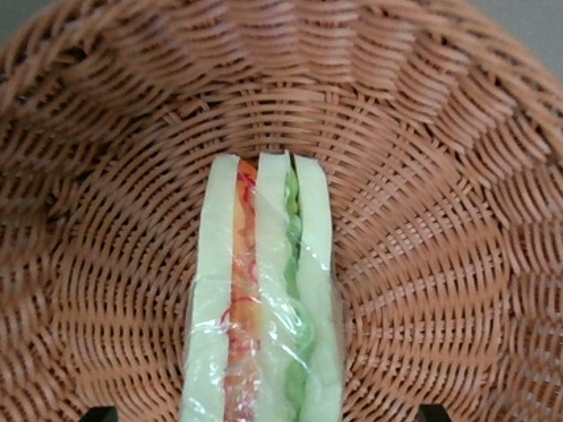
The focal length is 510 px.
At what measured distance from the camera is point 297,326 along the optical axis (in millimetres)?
161

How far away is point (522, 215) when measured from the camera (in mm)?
208

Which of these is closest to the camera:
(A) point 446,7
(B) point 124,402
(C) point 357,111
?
(A) point 446,7

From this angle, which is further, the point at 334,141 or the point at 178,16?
the point at 334,141

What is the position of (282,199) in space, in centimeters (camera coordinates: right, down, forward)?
(0.1, -0.4, 18.8)

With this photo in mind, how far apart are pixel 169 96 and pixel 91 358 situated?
5.14 inches

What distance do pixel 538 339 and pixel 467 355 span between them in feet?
0.109

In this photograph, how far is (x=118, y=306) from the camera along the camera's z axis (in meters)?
0.248

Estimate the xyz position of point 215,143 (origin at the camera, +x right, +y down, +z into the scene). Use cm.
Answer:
(-2.8, -2.9, 23.1)

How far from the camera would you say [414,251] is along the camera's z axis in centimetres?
22.7

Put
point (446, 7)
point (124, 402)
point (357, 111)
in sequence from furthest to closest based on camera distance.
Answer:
point (124, 402) > point (357, 111) > point (446, 7)

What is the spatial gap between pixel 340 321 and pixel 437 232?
0.225 ft

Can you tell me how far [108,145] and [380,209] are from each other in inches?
4.92

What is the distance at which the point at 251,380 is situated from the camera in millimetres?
149

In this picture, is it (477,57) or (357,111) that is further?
(357,111)

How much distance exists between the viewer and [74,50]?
19.9 cm

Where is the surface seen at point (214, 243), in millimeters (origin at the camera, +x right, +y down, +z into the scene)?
(-23, 11, 179)

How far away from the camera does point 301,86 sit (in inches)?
8.91

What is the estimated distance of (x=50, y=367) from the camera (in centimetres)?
25.6

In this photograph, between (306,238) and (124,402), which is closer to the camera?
(306,238)

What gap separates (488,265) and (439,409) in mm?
107

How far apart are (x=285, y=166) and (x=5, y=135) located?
10.7 cm

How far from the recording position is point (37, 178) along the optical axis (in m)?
0.230
